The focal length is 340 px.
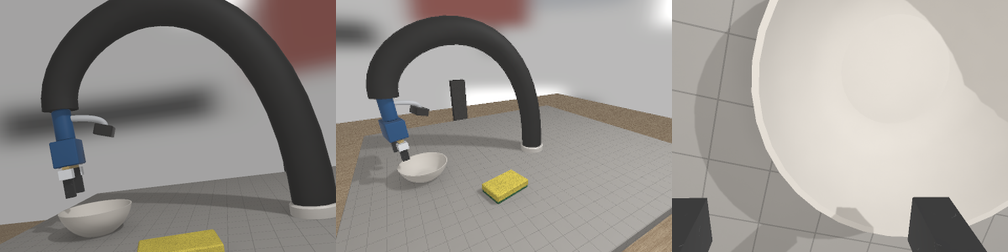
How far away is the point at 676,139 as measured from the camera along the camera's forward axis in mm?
189

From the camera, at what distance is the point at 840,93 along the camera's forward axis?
18.9 centimetres

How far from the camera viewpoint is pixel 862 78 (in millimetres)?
189

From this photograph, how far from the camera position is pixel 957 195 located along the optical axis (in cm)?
18.2

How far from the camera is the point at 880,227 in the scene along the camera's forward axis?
0.167 metres

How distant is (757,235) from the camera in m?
0.214

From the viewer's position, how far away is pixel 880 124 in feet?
0.651

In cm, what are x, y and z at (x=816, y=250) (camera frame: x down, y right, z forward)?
(8.2, -1.6, 22.3)

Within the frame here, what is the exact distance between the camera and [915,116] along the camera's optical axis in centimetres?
20.0

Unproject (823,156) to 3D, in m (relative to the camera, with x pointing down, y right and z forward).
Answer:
(0.016, -0.009, 0.178)

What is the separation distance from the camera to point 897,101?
7.70 inches

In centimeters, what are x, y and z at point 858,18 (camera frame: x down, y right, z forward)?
(-5.6, 0.9, 17.8)
